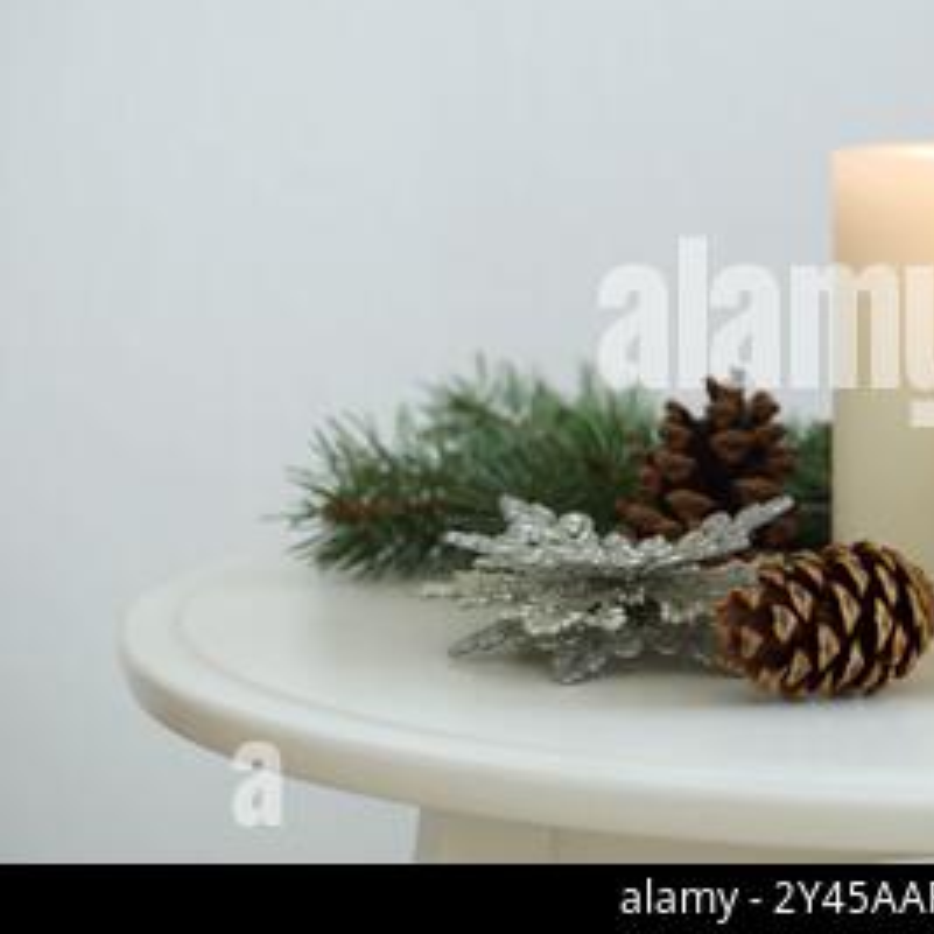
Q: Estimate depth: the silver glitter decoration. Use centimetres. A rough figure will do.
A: 115
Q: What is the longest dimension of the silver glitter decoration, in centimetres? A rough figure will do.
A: 9
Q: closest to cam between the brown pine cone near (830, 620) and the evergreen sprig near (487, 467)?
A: brown pine cone
